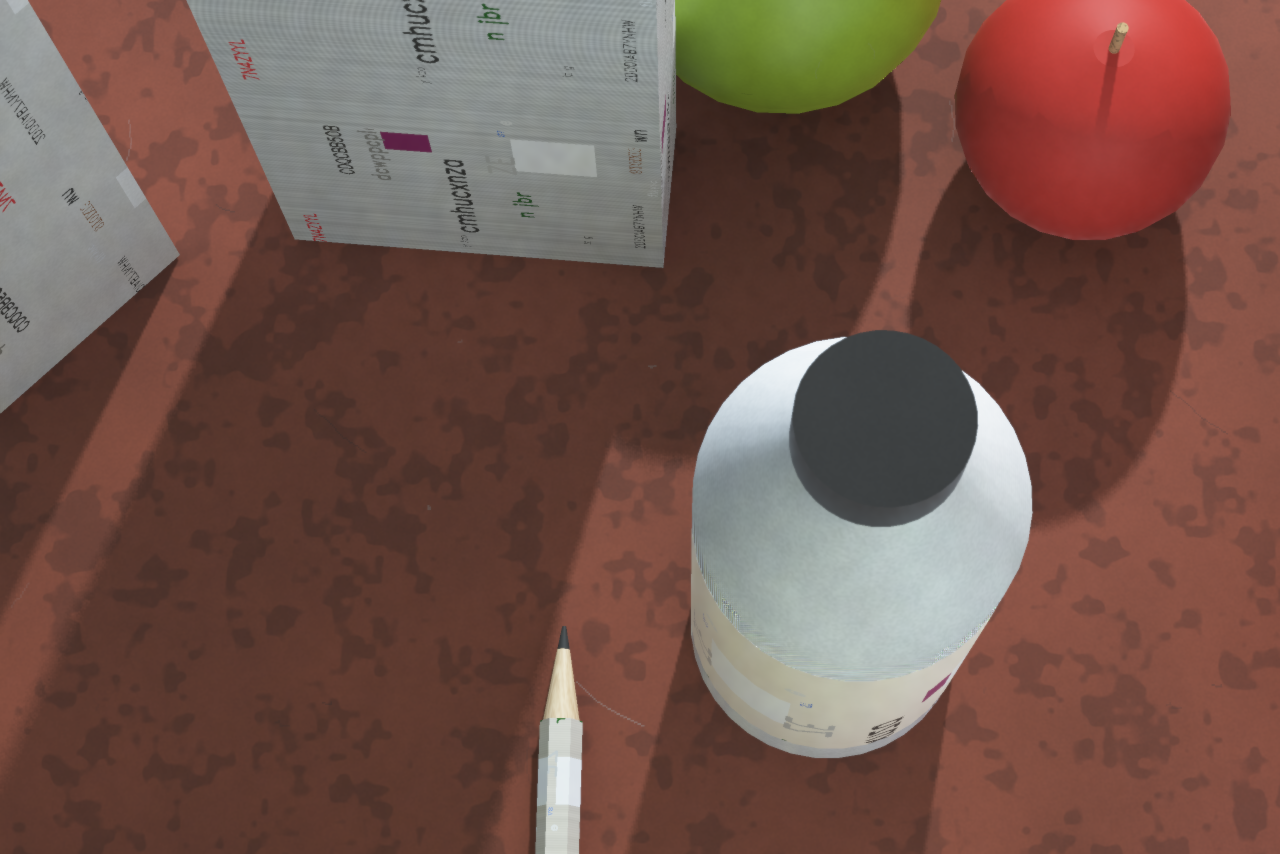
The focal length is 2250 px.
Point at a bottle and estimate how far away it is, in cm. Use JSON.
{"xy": [850, 539], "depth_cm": 38.1}
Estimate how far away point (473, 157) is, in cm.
49.2
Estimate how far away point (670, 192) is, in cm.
55.4
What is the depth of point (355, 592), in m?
0.53
